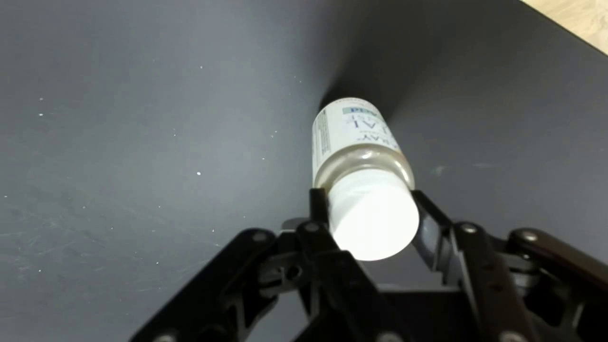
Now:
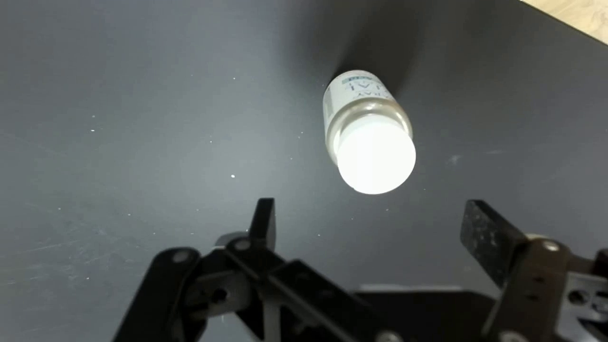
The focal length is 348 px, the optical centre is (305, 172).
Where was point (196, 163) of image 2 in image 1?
[159, 157]
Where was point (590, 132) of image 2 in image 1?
[583, 151]
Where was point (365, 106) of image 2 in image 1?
moved
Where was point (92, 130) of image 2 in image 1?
[40, 114]
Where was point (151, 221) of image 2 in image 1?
[109, 215]
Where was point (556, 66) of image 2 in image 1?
[556, 79]
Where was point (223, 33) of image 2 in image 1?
[190, 15]
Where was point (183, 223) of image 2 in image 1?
[144, 219]
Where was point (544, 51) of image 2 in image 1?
[544, 62]
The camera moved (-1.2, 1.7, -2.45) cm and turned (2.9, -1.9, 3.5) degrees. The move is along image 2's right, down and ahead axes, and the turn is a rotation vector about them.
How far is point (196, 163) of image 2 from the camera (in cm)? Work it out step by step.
Same point in image 1: (159, 157)
Lens distortion: small
Without the rotation = (159, 157) rotated by (-2.9, 1.9, -3.5) degrees = (172, 183)
Disparity in x = 172 − 196 = -24 px
Pixels from centre = 172 − 305 = -133 px
Depth = (focal length × move right − pixels from centre × move ahead) / disparity = (348 × (-1.2) − (-133) × (-2.45)) / (-24) = (-417.6 − 325.85) / (-24) = -743.45 / (-24) = 31.0 cm
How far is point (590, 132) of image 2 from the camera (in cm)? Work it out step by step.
Same point in image 1: (583, 151)
Lens distortion: small
Without the rotation = (583, 151) rotated by (-2.9, 1.9, -3.5) degrees = (600, 151)
Disparity in y = 151 − 132 = 19 px
Pixels from centre = 151 − 172 = -21 px
Depth = (focal length × move down − pixels from centre × move ahead) / disparity = (348 × 1.7 − (-21) × (-2.45)) / 19 = (591.6 − 51.45) / 19 = 540.15 / 19 = 28.4 cm
